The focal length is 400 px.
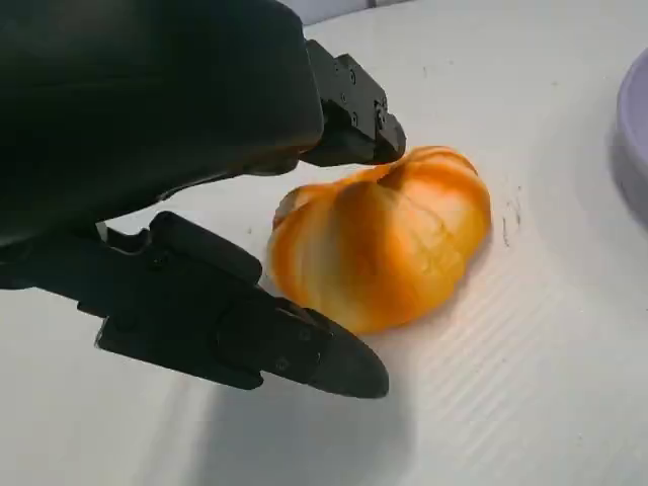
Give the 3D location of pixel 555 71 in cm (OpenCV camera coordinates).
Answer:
(15.9, -12.3, 27.8)

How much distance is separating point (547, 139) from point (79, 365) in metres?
0.314

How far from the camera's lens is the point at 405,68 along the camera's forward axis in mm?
356

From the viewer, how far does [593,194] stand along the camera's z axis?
0.654ft

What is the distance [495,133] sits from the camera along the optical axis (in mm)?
255

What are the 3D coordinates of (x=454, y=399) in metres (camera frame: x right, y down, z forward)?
(0.048, 0.060, 0.154)

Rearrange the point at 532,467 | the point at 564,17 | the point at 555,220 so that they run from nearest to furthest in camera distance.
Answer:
the point at 532,467 → the point at 555,220 → the point at 564,17

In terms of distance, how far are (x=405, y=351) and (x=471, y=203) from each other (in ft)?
0.237

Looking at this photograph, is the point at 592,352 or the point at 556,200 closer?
the point at 592,352

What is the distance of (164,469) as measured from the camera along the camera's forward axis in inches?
6.94

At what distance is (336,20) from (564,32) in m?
0.282

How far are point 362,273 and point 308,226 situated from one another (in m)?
0.033

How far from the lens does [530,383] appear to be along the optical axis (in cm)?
14.8

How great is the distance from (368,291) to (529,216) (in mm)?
100

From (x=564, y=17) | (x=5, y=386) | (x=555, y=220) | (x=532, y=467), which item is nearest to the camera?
(x=532, y=467)

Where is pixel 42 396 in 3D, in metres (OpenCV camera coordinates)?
(-0.170, 0.090, 0.233)

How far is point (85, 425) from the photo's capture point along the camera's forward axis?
0.207m

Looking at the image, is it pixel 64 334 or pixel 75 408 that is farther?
pixel 64 334

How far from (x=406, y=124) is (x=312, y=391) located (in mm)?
206

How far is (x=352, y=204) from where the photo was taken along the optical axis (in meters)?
0.167

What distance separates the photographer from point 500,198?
0.707 feet

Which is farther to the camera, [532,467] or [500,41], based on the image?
[500,41]

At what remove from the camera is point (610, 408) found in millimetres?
135
